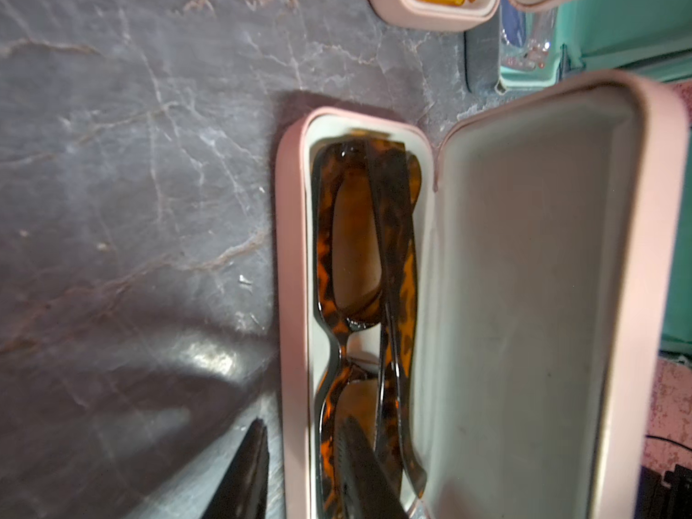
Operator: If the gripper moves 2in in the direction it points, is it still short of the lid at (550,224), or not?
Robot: No.
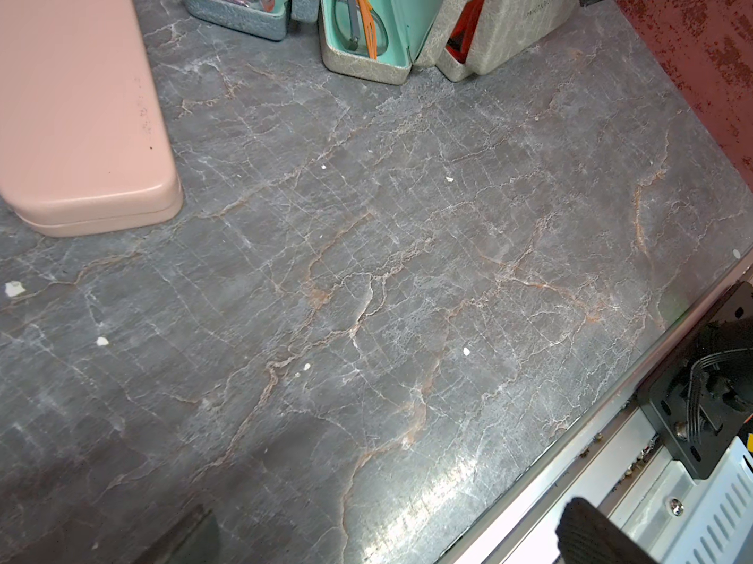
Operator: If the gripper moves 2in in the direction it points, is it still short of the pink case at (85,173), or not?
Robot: Yes.
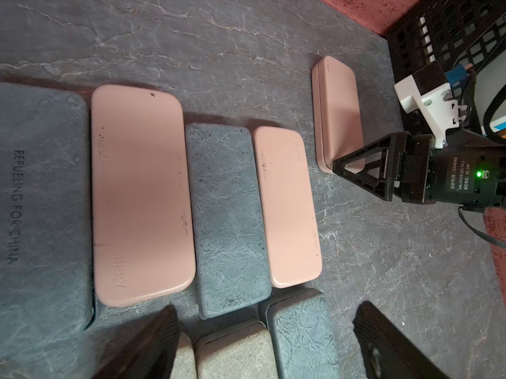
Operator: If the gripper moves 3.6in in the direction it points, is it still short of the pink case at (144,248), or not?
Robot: No.
